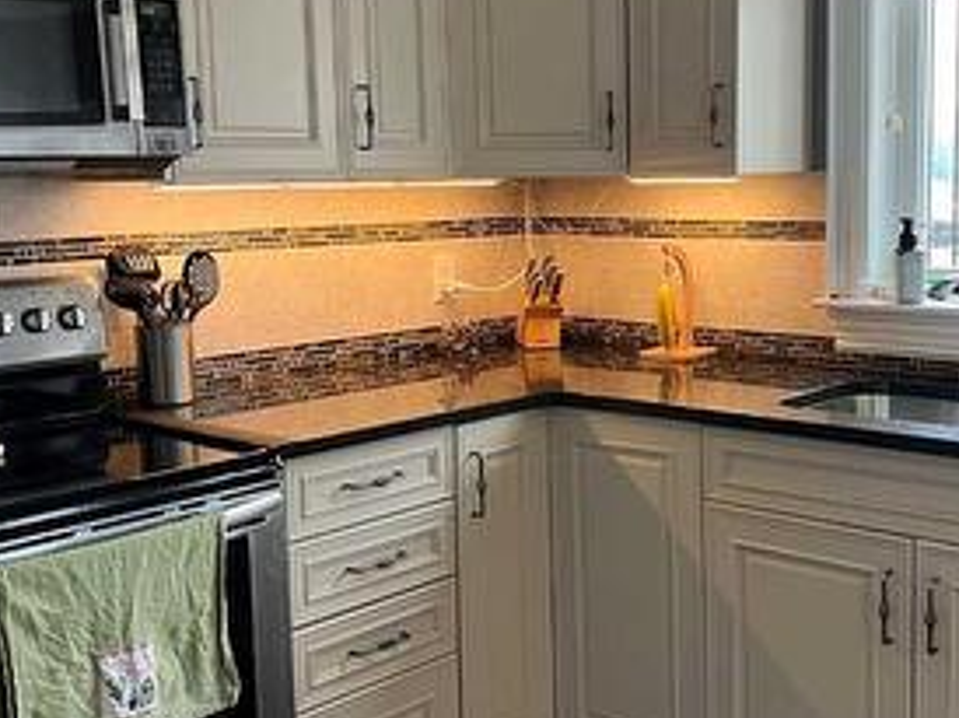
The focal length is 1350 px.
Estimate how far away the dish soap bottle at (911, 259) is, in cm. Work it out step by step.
Edges: (910, 216), (910, 304)
Actual size ≈ 19.8 cm
Size in pixels = 304 - 216 = 88 px
Distance from the camera = focal length · actual size / size in pixels = 1350 · 19.8 / 88 = 303.8 cm
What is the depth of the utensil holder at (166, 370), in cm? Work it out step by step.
Edges: (164, 322), (168, 409)
Actual size ≈ 17.7 cm
Size in pixels = √((168 - 164)² + (409 - 322)²) = 87 px
Distance from the camera = focal length · actual size / size in pixels = 1350 · 17.7 / 87 = 274.7 cm
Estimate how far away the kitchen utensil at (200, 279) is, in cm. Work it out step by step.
Edges: (194, 250), (206, 310)
Actual size ≈ 12.6 cm
Size in pixels = √((206 - 194)² + (310 - 250)²) = 61 px
Distance from the camera = focal length · actual size / size in pixels = 1350 · 12.6 / 61 = 278.9 cm
